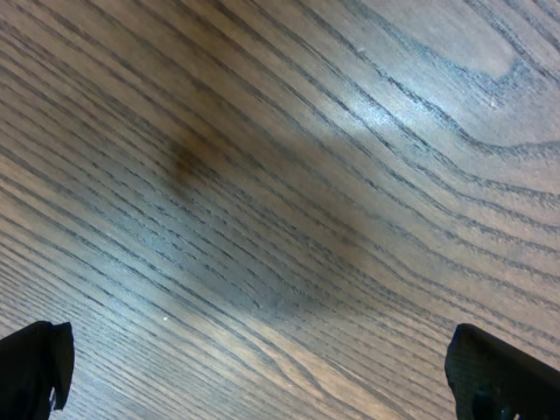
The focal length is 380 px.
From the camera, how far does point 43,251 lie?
0.452 ft

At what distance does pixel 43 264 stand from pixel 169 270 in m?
0.050

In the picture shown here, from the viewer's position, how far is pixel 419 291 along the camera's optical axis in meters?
0.147

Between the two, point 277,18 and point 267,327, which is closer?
point 277,18

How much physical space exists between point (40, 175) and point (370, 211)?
0.386 feet

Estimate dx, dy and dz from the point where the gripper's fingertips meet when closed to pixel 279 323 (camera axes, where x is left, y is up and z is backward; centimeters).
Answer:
(-0.9, -1.1, -5.7)

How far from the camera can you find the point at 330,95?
122mm

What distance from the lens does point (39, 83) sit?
11.7 centimetres

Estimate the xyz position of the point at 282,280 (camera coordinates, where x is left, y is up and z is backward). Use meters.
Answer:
(-0.001, -0.027, -0.145)

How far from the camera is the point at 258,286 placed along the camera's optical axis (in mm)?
145

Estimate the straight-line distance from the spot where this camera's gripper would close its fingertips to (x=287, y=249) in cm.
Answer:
5.1

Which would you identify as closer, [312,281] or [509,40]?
[509,40]

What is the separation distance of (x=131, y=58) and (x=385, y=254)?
0.359ft

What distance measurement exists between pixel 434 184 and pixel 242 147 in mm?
66

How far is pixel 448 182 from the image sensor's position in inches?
5.22

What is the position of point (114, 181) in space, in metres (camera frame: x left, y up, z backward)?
(0.058, 0.010, -0.129)

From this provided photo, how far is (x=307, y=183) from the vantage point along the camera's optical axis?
132mm

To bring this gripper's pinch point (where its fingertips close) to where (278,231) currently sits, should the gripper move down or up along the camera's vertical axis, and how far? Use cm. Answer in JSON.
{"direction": "up", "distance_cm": 2.6}

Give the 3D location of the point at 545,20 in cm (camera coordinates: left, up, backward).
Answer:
(-7.6, 5.5, -11.6)

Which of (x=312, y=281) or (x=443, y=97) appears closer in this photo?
(x=443, y=97)

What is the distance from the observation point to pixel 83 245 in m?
0.137

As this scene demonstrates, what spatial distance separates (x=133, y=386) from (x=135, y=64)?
5.27 inches

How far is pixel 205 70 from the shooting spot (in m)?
0.118

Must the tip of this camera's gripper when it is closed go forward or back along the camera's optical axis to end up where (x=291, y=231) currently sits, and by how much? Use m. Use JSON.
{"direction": "forward", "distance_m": 0.043}

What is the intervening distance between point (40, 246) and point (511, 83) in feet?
0.563
